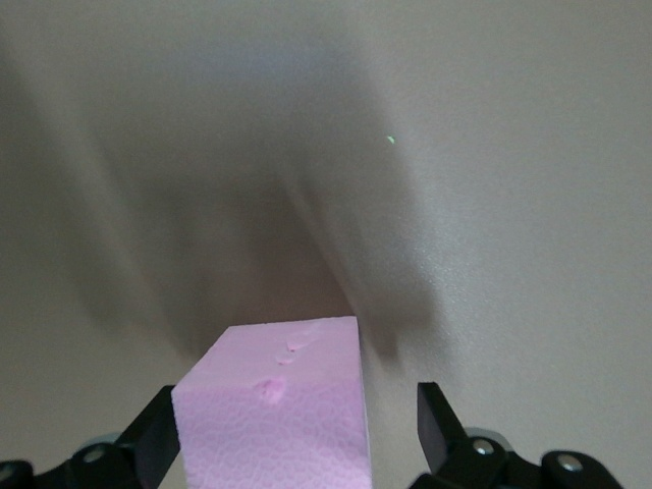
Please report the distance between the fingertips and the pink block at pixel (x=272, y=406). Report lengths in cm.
The fingertips are 4.7 centimeters from the pink block at pixel (x=272, y=406).
